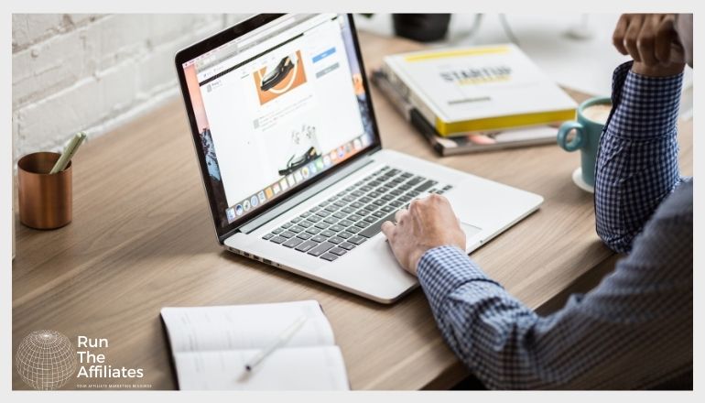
In camera coordinates, the open notebook has a depth of 1.57 m.
By my estimate, the laptop keyboard is 1.80 m from the camera.
Taking its longest dimension, the book with yellow cover @ (477, 88) measures about 0.28 m.
